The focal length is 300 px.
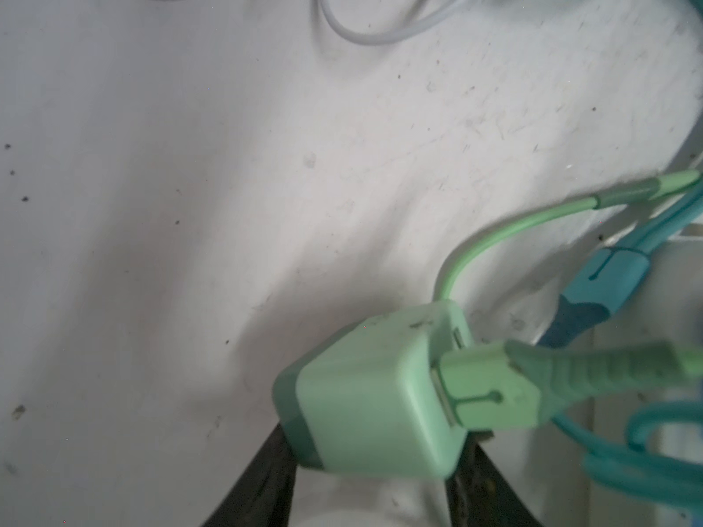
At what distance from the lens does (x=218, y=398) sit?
12.3 centimetres

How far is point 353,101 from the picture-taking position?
0.361 feet

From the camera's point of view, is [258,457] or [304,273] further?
[304,273]

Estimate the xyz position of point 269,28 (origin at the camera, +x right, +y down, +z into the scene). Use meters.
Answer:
(-0.031, -0.084, 0.114)

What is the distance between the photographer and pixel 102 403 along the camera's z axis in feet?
0.430

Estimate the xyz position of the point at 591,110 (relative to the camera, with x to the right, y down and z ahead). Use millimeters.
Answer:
(85, -51, 98)

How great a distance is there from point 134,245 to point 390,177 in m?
0.107

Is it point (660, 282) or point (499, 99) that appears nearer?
point (660, 282)

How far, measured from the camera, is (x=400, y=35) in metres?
0.106

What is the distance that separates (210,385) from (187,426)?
0.062 ft

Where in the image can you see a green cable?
(586,369)

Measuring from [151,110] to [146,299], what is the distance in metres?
0.071

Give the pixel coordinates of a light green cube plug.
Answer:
(371, 401)

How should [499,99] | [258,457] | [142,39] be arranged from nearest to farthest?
[258,457] < [499,99] < [142,39]

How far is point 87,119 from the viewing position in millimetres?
127

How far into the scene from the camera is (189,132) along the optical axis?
121 millimetres

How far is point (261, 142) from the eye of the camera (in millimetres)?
116

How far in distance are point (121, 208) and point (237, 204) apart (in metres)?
0.049

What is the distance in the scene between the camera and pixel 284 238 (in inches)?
4.58
